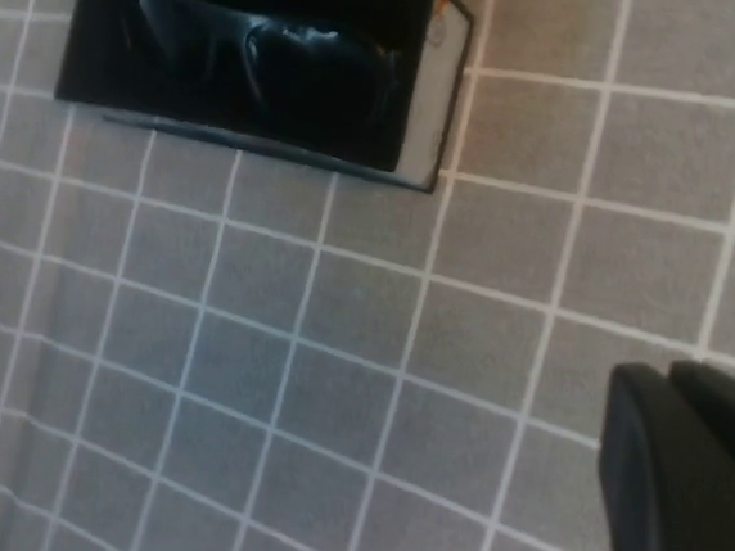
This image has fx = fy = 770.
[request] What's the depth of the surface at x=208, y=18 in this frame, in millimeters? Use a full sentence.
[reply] In camera coordinates, the surface at x=208, y=18 has a depth of 298 mm.
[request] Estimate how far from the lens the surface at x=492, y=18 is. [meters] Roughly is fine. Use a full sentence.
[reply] The surface at x=492, y=18 lies at roughly 0.29 m from the camera.
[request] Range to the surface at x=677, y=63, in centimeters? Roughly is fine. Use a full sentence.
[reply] Relative to the camera, the surface at x=677, y=63 sits at a depth of 26 cm.
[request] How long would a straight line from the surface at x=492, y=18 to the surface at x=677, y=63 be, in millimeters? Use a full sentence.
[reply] Between the surface at x=492, y=18 and the surface at x=677, y=63, the distance is 68 mm.
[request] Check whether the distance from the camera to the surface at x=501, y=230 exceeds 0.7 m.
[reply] no
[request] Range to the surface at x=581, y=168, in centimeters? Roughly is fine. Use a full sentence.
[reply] The z-distance from the camera to the surface at x=581, y=168 is 27 cm.
